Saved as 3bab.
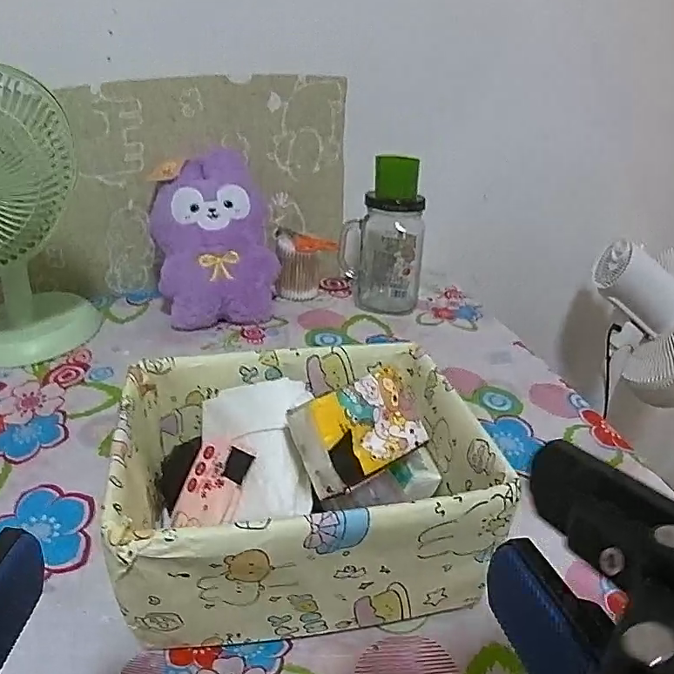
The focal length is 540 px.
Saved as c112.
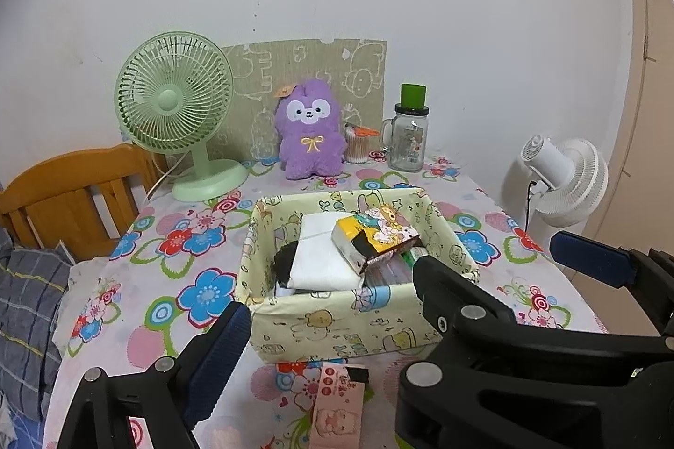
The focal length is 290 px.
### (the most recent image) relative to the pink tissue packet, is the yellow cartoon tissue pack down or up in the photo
Up

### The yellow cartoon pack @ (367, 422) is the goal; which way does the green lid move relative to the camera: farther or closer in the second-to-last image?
Closer

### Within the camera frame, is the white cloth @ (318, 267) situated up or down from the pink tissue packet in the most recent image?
Up

